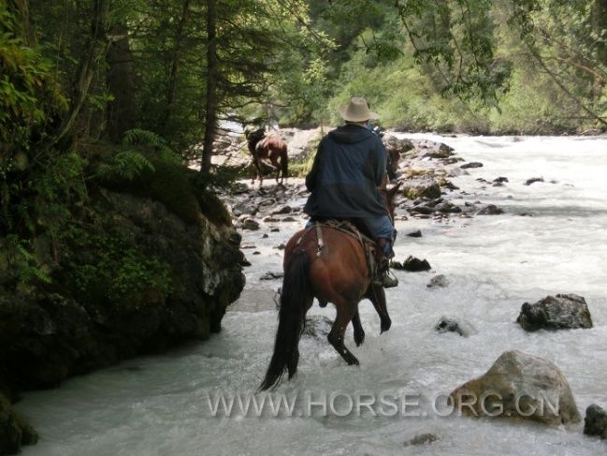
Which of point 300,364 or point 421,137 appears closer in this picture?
point 300,364

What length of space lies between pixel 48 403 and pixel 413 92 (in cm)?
4954

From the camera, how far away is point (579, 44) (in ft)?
43.3

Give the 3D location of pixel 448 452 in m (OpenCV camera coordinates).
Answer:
(1.03, 1.60, 4.74)

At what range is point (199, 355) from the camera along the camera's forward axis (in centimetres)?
711

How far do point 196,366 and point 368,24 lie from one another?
4.71 m

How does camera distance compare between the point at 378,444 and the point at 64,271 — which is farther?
the point at 64,271

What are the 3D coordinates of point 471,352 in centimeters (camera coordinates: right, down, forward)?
(181, 134, 716)

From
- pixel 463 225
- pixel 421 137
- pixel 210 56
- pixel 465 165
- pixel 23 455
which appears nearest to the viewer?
pixel 23 455

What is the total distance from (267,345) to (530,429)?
10.9 feet

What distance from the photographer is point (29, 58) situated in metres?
5.11

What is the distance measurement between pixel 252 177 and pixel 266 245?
10.4 m

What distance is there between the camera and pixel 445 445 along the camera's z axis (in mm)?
4847

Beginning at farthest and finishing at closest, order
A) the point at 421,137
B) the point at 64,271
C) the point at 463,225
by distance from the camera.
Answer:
the point at 421,137, the point at 463,225, the point at 64,271

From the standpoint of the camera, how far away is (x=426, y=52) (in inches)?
304

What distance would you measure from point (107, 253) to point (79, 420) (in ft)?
5.72

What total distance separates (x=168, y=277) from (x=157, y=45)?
4370mm

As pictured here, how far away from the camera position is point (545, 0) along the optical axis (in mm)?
18011

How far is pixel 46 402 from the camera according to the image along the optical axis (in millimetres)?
5638

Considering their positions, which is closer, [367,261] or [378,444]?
[378,444]

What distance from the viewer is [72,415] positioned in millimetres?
5427

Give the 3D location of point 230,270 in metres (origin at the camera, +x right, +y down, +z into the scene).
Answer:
(-0.85, 0.49, 7.71)

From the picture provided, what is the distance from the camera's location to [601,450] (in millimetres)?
4647
